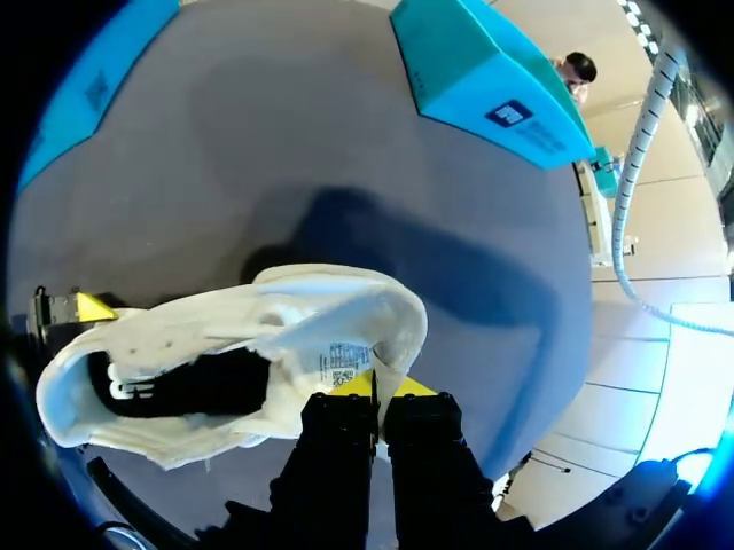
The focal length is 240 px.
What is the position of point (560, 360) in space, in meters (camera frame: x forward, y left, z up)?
(0.418, -0.399, -0.178)

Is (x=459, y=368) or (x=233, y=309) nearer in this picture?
(x=233, y=309)

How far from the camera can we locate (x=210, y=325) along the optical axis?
12.4 centimetres

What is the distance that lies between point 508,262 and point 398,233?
185 mm

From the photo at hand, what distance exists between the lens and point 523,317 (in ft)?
1.082

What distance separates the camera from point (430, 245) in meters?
0.246

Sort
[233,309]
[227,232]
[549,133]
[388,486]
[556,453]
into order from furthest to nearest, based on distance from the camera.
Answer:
[556,453] → [549,133] → [388,486] → [227,232] → [233,309]

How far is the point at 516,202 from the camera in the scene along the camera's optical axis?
0.333 meters

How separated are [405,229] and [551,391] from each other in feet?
1.615

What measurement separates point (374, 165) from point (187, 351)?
0.742ft

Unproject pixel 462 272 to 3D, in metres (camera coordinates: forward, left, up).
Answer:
(0.267, -0.091, 0.011)

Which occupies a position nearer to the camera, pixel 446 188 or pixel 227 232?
pixel 227 232

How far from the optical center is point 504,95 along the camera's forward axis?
193mm

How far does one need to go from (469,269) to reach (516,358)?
0.177 m

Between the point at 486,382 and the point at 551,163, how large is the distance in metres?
0.445

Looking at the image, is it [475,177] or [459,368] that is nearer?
[459,368]

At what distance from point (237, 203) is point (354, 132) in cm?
13.4

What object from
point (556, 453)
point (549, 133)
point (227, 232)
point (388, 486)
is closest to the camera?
point (227, 232)

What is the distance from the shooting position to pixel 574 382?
0.492 m

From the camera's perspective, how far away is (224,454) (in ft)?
0.463

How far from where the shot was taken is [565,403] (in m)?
0.474

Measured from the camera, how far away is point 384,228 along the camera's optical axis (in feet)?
0.729

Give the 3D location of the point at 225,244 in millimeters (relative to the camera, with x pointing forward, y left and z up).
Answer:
(158, 123, 29)
